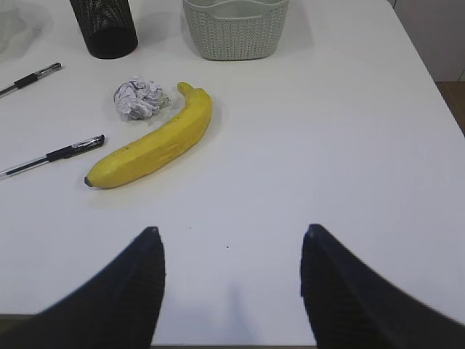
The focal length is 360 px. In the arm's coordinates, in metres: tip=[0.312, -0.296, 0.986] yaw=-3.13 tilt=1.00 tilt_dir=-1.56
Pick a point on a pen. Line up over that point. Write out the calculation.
Pen: pixel (83, 147)
Spot straight below the gripper: (227, 331)
Offset right in the picture ≈ -0.173 m
Offset up in the picture ≈ 0.208 m
Picture right, in the arm's axes = (cos(yaw), sin(yaw)) = (cos(-3.13), sin(-3.13)) = (-1.000, -0.012)
Picture up, in the arm's axes = (-sin(yaw), cos(yaw)) = (0.012, -1.000)
Move = offset right × picture right + offset up × picture up = -0.173 × (-1.000, -0.012) + 0.208 × (0.012, -1.000) = (0.175, -0.206) m
New position = tip + move = (0.312, -0.296) + (0.175, -0.206) = (0.487, -0.502) m
Length of the move = √(0.175² + (-0.206)²) = 0.270 m
Lined up already (within 0.02 m)? 0.270 ≥ 0.02, so no
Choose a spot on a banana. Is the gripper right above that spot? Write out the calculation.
Banana: pixel (147, 154)
Spot straight below the gripper: (227, 331)
Offset right in the picture ≈ -0.086 m
Offset up in the picture ≈ 0.176 m
Picture right, in the arm's axes = (cos(yaw), sin(yaw)) = (cos(-3.13), sin(-3.13)) = (-1.000, -0.012)
Picture up, in the arm's axes = (-sin(yaw), cos(yaw)) = (0.012, -1.000)
Move = offset right × picture right + offset up × picture up = -0.086 × (-1.000, -0.012) + 0.176 × (0.012, -1.000) = (0.088, -0.175) m
New position = tip + move = (0.312, -0.296) + (0.088, -0.175) = (0.400, -0.471) m
Length of the move = √(0.088² + (-0.175)²) = 0.196 m
Lined up (within 0.02 m)? 0.196 ≥ 0.02, so no
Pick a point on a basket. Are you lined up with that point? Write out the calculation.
Basket: pixel (229, 29)
Spot straight below the gripper: (227, 331)
Offset right in the picture ≈ 0.006 m
Offset up in the picture ≈ 0.377 m
Picture right, in the arm's axes = (cos(yaw), sin(yaw)) = (cos(-3.13), sin(-3.13)) = (-1.000, -0.012)
Picture up, in the arm's axes = (-sin(yaw), cos(yaw)) = (0.012, -1.000)
Move = offset right × picture right + offset up × picture up = 0.006 × (-1.000, -0.012) + 0.377 × (0.012, -1.000) = (-0.001, -0.377) m
New position = tip + move = (0.312, -0.296) + (-0.001, -0.377) = (0.311, -0.673) m
Length of the move = √((-0.001)² + (-0.377)²) = 0.377 m
Lined up (within 0.02 m)? 0.377 ≥ 0.02, so no
